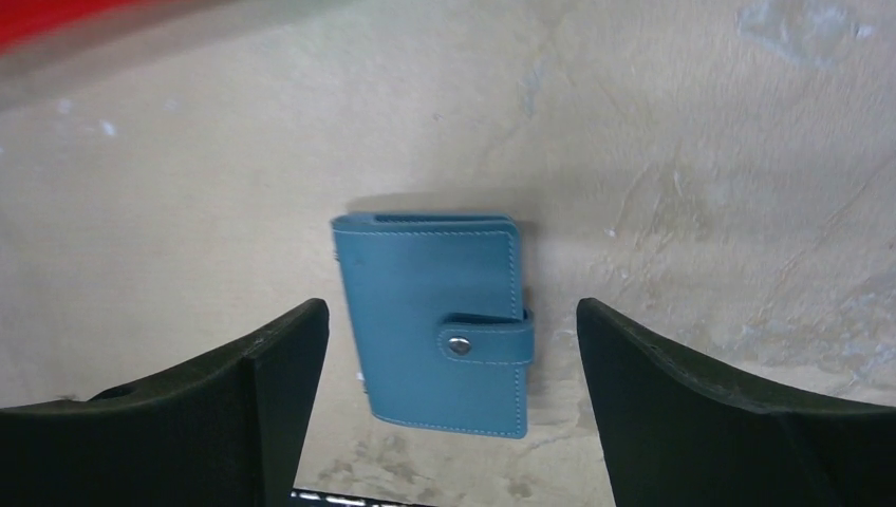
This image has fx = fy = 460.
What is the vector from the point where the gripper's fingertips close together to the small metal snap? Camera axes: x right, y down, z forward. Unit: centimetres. 0.3, 1.9, 4.1
